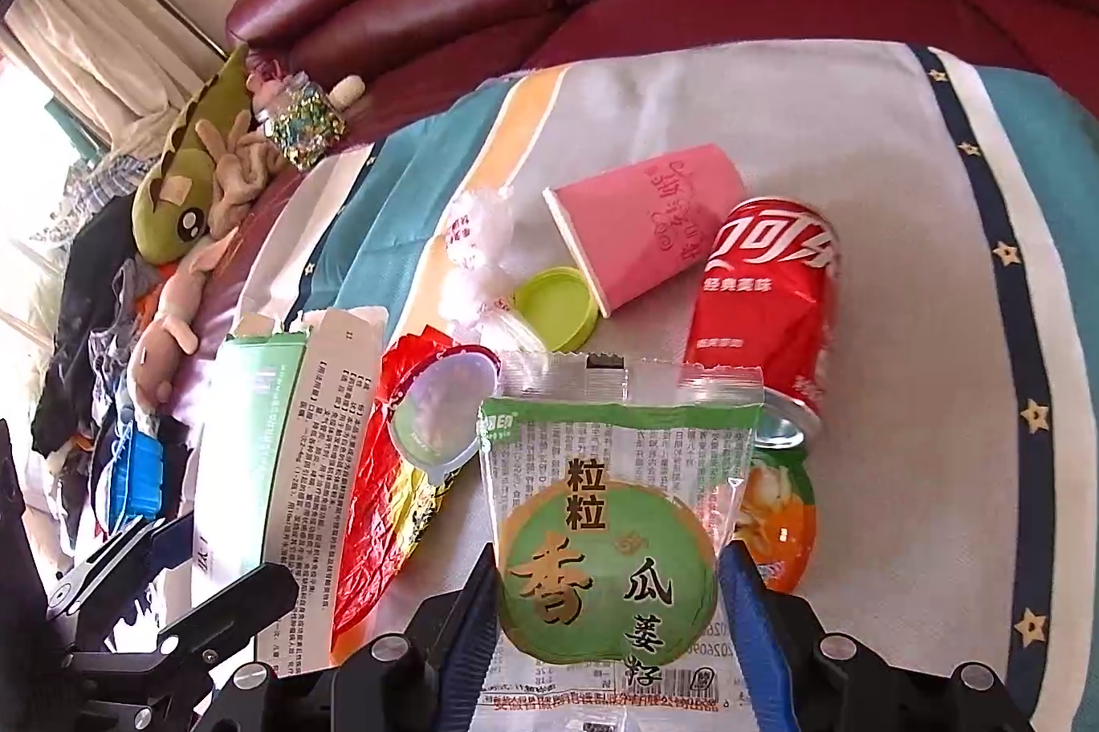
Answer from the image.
I'd like to know the width of the green round label seen at (x=611, y=567). (in m)
approx. 0.048 m

Compute the depth of the green lid seen at (x=557, y=303) in camera coordinates. (in m)
approx. 0.262 m

What's the distance to the green round label seen at (x=611, y=567) from the camera position? (in m)
approx. 0.105 m

